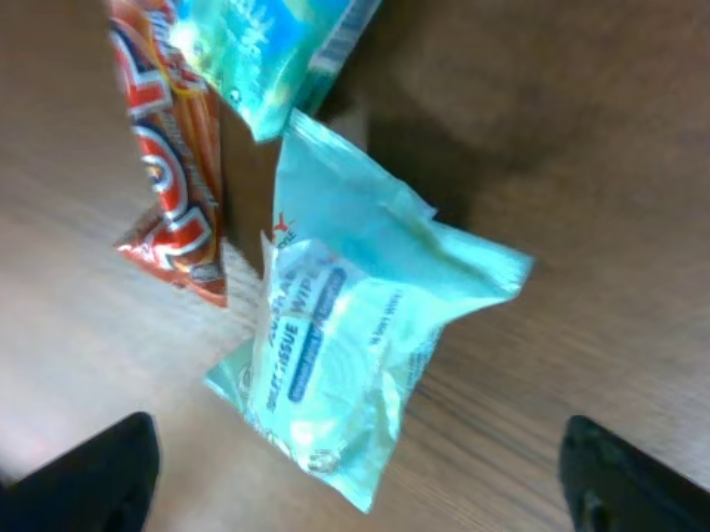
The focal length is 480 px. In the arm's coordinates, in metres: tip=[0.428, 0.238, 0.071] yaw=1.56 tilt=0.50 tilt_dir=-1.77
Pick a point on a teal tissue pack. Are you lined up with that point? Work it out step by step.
Teal tissue pack: pixel (379, 274)
Spot straight below the gripper: (433, 343)
Error right in the picture ≈ -0.012 m
Error up in the picture ≈ 0.022 m
Picture right, in the arm's axes = (cos(yaw), sin(yaw)) = (cos(1.56), sin(1.56)) = (0.011, 1.000)
Picture up, in the arm's axes = (-sin(yaw), cos(yaw)) = (-1.000, 0.011)
Move = error right · picture right + error up · picture up = -0.012 · (0.011, 1.000) + 0.022 · (-1.000, 0.011) = (-0.022, -0.012) m
Goal = tip + move = (0.428, 0.238) + (-0.022, -0.012) = (0.406, 0.226) m
Length of the move = √((-0.022)² + (-0.012)²) = 0.025 m
Lined up (within 0.02 m)? 0.025 ≥ 0.02, so no
